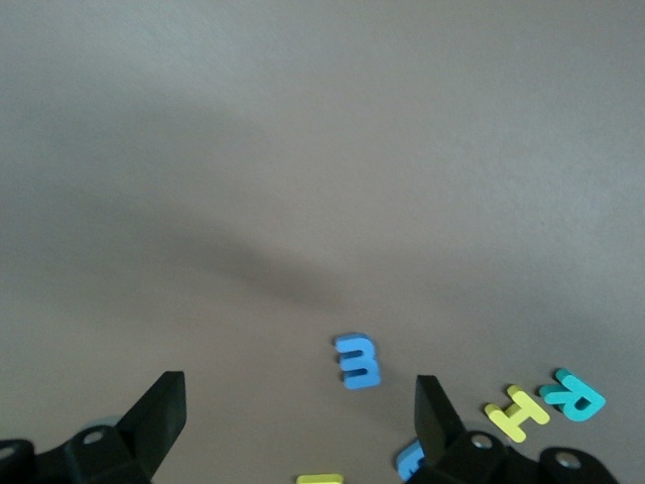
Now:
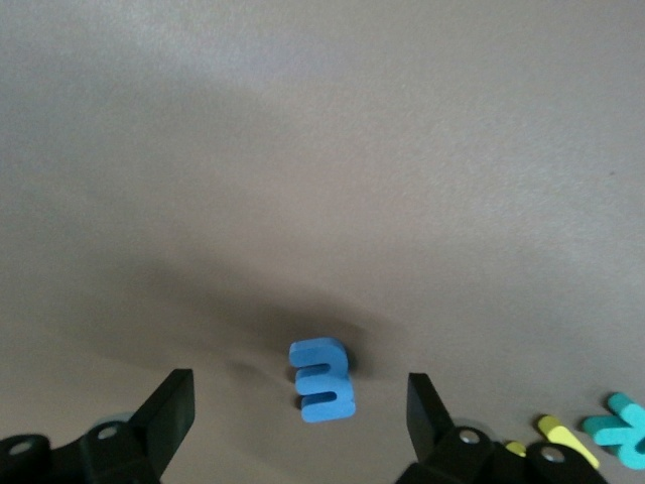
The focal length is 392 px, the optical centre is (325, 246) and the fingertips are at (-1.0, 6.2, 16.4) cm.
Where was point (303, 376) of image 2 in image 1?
[345, 358]
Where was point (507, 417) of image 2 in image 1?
[484, 386]
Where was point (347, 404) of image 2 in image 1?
[374, 377]
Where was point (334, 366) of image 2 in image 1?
[365, 352]
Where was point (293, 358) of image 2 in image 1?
[339, 347]
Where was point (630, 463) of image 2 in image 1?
[572, 416]
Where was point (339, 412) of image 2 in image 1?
[369, 382]
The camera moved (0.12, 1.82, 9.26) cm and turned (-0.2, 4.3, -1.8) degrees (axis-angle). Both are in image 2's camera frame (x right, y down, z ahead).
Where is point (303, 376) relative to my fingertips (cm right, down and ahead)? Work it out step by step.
Same point in image 1: (345, 358)
Lens distortion: small
Corrected for the turn = (345, 358) rotated by (0.2, -4.3, 1.8) degrees = (312, 357)
Parallax in y = 357 - 376 = -19 px
Pixels from centre = 357 - 246 = 111 px
Depth = (focal length * move down - pixels from centre * move ahead) / parallax = (392 * 1.82 - 111 * 9.26) / (-19) = (713.44 - 1027.86) / (-19) = -314.42 / (-19) = 16.5 cm
Right of the camera = (x - centre x) * depth / focal length = (303 - 325) * 16.5 / 392 = -0.9 cm
Down from the camera = (y - centre y) * depth / focal length = (376 - 246) * 16.5 / 392 = 5.5 cm
Offset = (right, down, depth) - fingertips = (-0.9, 5.5, 16.5) - (-1.0, 6.2, 16.4) = (0.1, -0.7, 0.1) cm
Between the fingers? yes
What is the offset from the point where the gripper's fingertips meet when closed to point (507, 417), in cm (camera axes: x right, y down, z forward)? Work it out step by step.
Same point in image 1: (484, 386)
Lens distortion: small
Corrected for the turn = (484, 386) rotated by (0.2, -4.3, 1.8) degrees = (446, 385)
Parallax in x = 446 - 507 = -61 px
Pixels from centre = 446 - 325 = 121 px
Depth = (focal length * move right - pixels from centre * move ahead) / parallax = (392 * 0.12 - 121 * 9.26) / (-61) = (47.04 - 1120.46) / (-61) = -1073.42 / (-61) = 17.6 cm
Right of the camera = (x - centre x) * depth / focal length = (507 - 325) * 17.6 / 392 = 8.2 cm
Down from the camera = (y - centre y) * depth / focal length = (417 - 246) * 17.6 / 392 = 7.7 cm
Offset = (right, down, depth) - fingertips = (8.2, 7.7, 17.6) - (-1.0, 6.2, 16.4) = (9.2, 1.5, 1.2) cm
Between the fingers? no
